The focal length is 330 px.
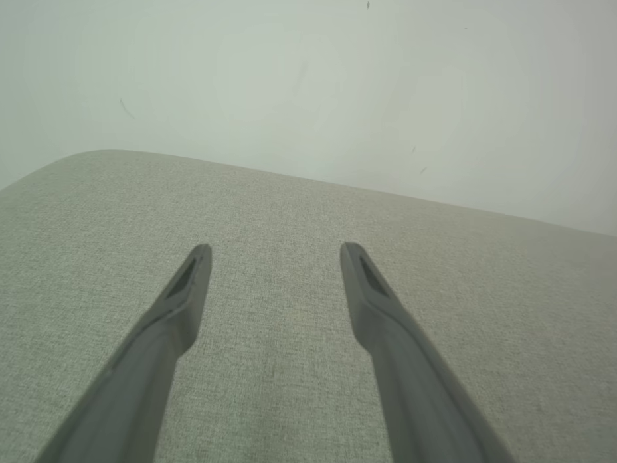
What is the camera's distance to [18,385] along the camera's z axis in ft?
0.51

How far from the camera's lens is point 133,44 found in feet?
1.71

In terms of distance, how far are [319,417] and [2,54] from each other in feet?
2.54

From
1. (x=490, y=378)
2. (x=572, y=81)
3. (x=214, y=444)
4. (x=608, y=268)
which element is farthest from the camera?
(x=572, y=81)

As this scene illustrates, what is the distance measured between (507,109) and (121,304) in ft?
2.24

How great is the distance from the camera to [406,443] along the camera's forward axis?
0.204 ft

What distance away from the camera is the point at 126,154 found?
45.3cm

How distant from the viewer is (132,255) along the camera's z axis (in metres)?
0.25

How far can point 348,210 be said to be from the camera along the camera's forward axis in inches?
15.44

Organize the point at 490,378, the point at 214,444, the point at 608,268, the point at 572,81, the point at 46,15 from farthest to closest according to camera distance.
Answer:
1. the point at 572,81
2. the point at 46,15
3. the point at 608,268
4. the point at 490,378
5. the point at 214,444

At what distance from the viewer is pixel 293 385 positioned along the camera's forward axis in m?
0.19

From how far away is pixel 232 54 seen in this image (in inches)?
21.27

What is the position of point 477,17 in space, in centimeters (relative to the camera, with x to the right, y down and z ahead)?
(26.5, -33.8, 53.7)

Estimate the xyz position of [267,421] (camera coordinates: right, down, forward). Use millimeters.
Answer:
(-23, 106, 173)

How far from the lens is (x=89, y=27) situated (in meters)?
0.50

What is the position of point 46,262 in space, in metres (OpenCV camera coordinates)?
(-0.206, 0.024, 0.228)

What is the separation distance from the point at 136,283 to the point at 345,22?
0.52 m

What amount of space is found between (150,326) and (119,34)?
0.63 metres

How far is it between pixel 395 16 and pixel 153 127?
18.01 inches

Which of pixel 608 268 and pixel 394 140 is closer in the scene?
pixel 608 268

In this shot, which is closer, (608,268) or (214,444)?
(214,444)

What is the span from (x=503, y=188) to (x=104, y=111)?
797mm

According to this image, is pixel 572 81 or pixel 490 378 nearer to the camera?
pixel 490 378
